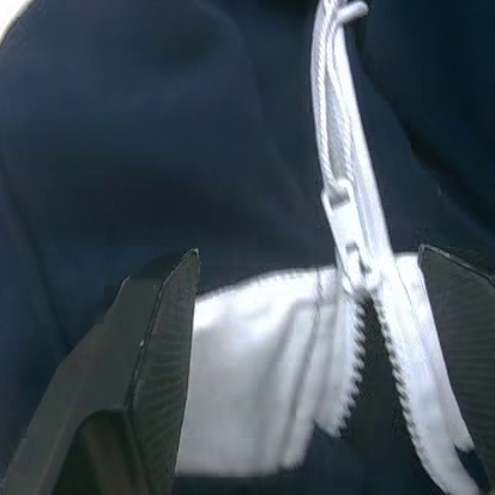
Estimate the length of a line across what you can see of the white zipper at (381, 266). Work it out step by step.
Actual size ~ 13.8 cm
Edges: (320, 0), (430, 476)
Size in pixels = sqrt((430 - 320)**2 + (476 - 0)**2) = 489 px
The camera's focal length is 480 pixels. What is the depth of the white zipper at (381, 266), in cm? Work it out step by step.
Distance = focal length * actual size / size in pixels = 480 * 13.8 / 489 = 13.5 cm
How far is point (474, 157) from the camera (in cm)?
14.5
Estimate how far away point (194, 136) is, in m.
0.118
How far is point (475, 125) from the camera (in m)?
0.143
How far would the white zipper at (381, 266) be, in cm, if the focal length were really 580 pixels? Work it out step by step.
Distance = focal length * actual size / size in pixels = 580 * 13.8 / 489 = 16.4 cm
